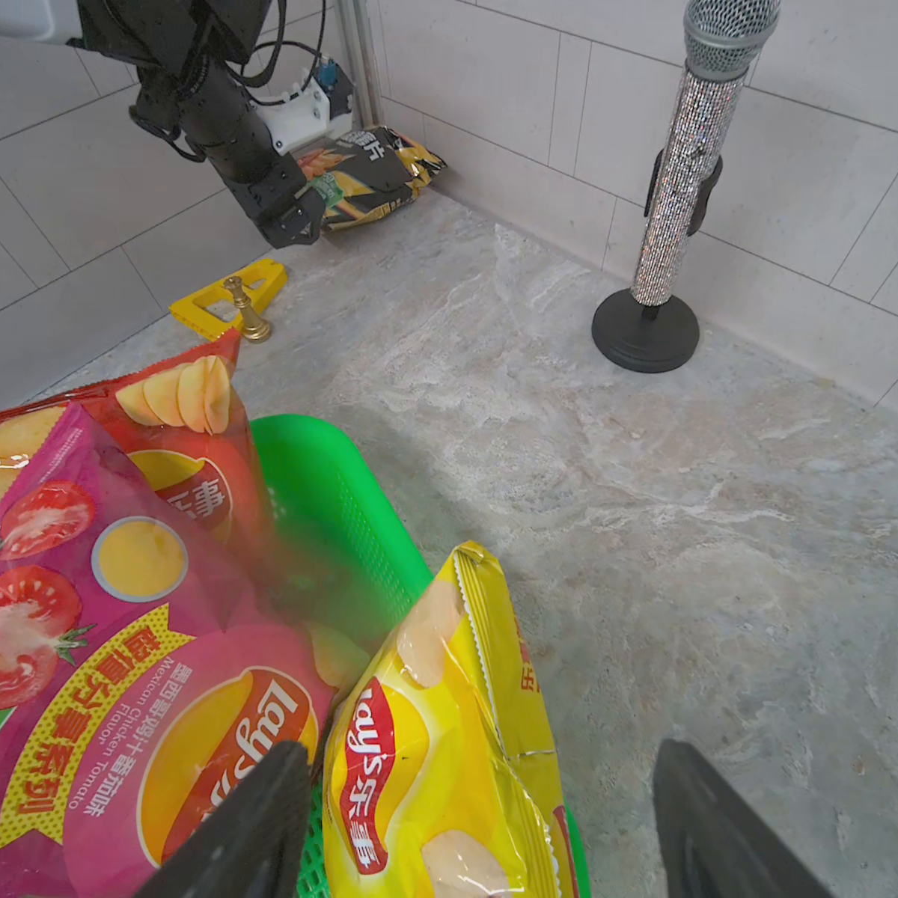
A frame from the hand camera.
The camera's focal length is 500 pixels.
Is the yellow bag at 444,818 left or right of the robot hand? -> left
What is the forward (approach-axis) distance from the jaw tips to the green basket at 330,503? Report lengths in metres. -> 0.280 metres
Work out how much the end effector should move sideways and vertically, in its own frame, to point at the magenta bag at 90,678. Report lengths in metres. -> left by 0.177 metres, down by 0.089 metres
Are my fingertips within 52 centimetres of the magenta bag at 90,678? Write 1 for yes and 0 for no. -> 1
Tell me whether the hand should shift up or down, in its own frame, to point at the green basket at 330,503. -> down
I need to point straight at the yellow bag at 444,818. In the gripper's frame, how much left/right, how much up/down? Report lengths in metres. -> left by 0.015 metres, down by 0.107 metres
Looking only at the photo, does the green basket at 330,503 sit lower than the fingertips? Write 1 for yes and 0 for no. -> 0
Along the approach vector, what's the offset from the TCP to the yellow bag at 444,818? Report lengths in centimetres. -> 5.5 centimetres
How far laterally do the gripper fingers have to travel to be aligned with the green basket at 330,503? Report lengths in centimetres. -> left by 12.0 centimetres
